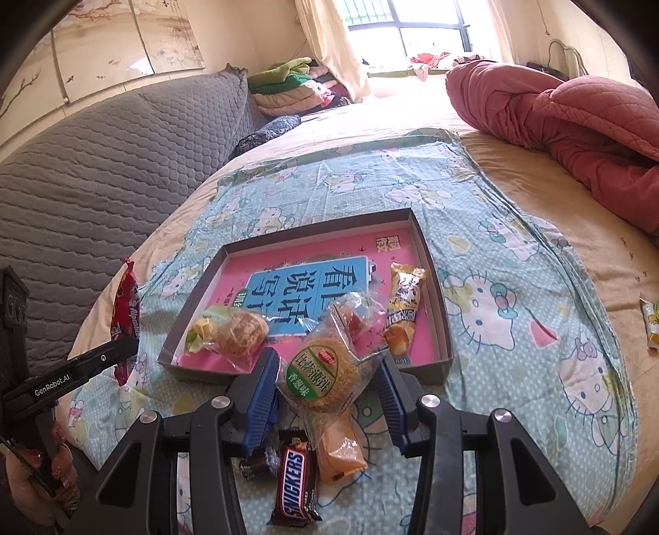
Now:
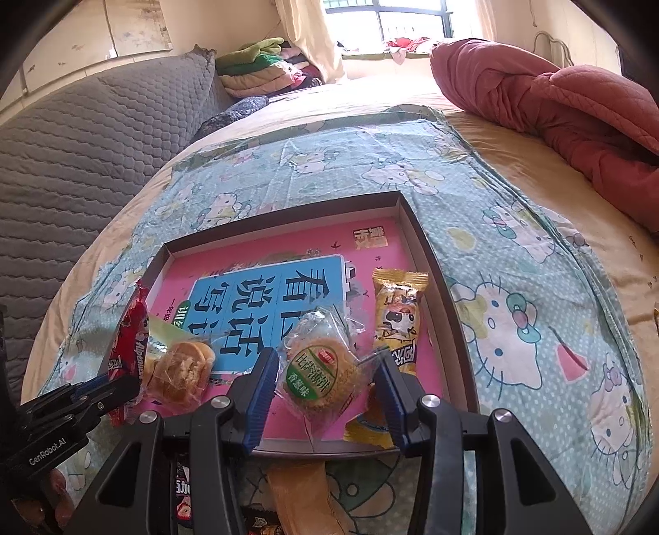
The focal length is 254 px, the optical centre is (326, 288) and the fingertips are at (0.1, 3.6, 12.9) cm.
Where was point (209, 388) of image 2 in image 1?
[264, 347]
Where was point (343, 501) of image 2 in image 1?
[360, 420]
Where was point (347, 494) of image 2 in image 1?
[363, 414]
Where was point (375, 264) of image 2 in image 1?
[391, 262]
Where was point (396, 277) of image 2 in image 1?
[406, 270]
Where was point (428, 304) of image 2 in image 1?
[428, 289]
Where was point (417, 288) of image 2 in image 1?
[420, 277]
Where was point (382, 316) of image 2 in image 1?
[395, 290]
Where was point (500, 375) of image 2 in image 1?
[479, 338]
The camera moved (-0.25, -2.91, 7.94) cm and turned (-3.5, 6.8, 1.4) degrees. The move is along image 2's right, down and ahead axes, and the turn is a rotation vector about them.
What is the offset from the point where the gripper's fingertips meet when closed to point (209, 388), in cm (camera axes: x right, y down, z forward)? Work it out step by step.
In image 1: (264, 347)
Lens distortion: too large to triangulate
Estimated depth ≈ 16.8 cm
Right of the camera ≈ -8.9 cm
Down from the camera ≈ 7.7 cm
From the fingertips = (right, down, depth) - fingertips = (-8.9, 7.7, 16.8) - (0.1, 3.6, 12.9) = (-9.0, 4.1, 3.9) cm
Between the fingers? no
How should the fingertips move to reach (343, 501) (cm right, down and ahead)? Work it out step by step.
In image 1: (360, 420)
Lens distortion: too large to triangulate
Estimated depth ≈ 10.7 cm
Right of the camera ≈ 1.0 cm
Down from the camera ≈ 12.3 cm
From the fingertips = (right, down, depth) - fingertips = (1.0, 12.3, 10.7) - (0.1, 3.6, 12.9) = (0.9, 8.7, -2.2) cm
Between the fingers? no
